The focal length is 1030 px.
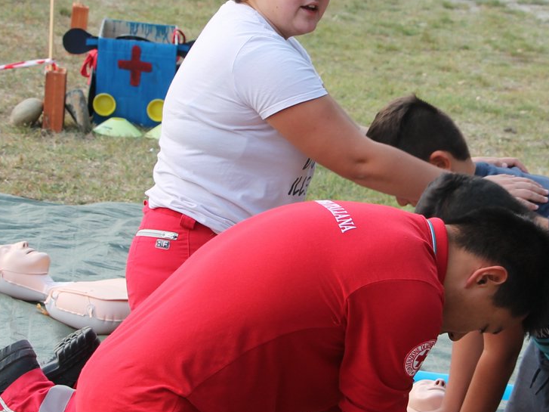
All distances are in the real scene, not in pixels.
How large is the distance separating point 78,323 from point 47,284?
25 cm

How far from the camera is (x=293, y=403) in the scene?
6.79 ft

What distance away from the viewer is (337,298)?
1.93m

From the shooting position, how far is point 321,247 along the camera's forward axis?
1.97m

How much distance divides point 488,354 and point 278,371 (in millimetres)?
968

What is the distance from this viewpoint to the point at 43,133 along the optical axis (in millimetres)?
5945

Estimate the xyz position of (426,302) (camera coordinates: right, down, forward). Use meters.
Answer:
(0.28, 0.18, 1.90)

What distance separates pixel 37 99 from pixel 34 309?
9.18ft

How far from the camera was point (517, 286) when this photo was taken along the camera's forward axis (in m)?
1.96

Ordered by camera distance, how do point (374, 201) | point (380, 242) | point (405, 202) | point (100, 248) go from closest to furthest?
point (380, 242) < point (405, 202) < point (100, 248) < point (374, 201)

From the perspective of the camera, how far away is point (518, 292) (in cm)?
197

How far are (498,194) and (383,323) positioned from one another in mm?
415

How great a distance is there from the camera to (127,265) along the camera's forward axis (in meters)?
3.02

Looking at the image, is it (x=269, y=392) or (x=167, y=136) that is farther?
(x=167, y=136)

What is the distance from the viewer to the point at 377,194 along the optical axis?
5.46m

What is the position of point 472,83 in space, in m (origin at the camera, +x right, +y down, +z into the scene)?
(1.50, -0.93, 7.82)

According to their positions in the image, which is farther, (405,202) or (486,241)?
(405,202)

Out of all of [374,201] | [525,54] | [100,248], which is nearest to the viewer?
[100,248]

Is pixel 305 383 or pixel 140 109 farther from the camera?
pixel 140 109

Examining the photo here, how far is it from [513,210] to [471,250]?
0.50 ft

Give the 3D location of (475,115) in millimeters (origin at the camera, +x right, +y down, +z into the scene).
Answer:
(1355, -613, 6934)

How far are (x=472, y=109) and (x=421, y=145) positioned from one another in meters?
4.30

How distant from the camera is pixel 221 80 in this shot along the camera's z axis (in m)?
2.80
